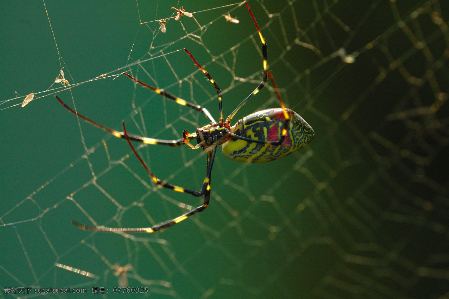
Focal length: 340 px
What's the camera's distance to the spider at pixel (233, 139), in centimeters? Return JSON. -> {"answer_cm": 6.4}
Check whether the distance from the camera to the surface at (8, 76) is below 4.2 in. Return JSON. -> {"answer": true}
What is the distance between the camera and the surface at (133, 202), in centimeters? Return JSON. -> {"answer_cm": 8.2}
